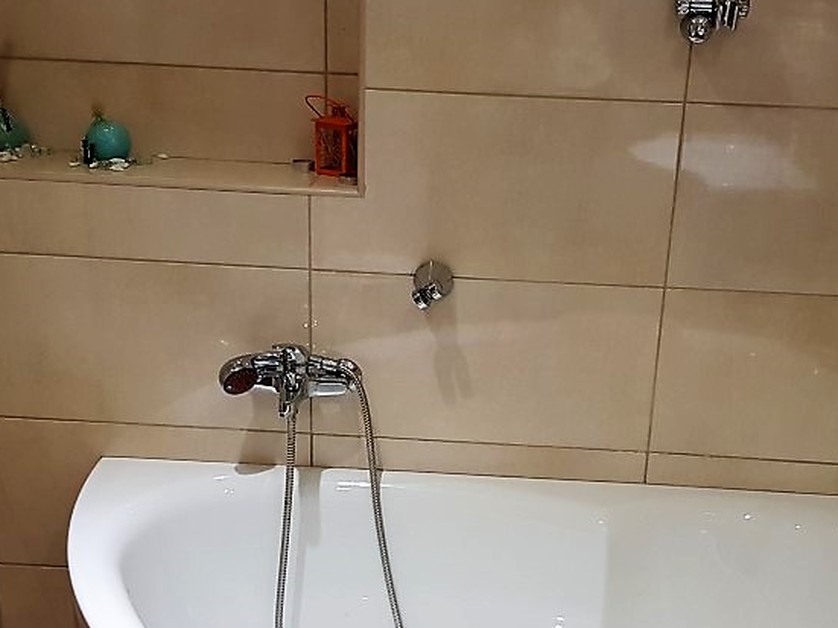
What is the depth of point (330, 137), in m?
1.98
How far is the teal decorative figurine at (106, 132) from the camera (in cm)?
201.1
